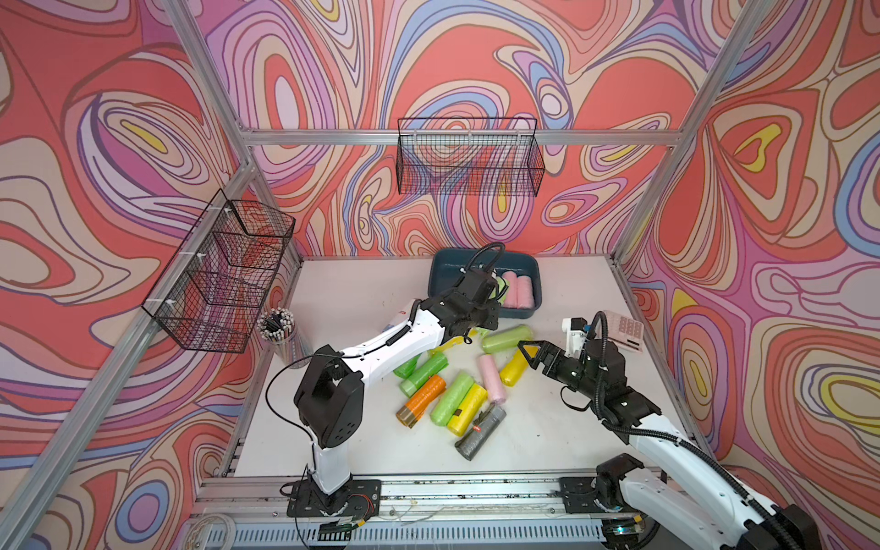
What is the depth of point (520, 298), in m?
1.061
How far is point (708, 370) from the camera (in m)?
0.846
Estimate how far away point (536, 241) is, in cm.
121.5
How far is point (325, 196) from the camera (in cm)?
106.4
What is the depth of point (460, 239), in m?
1.212
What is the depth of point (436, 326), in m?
0.576
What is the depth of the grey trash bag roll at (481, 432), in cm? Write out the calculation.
Opposite edges: (461, 457), (501, 406)
Physical size ≈ 15.3 cm
Apparent size = √((501 - 461)² + (457 - 406)²) = 65 px
Focal length ≈ 340 px
Depth = focal length × physical size / apparent size = 340 × 15.3 / 65 = 80.0 cm
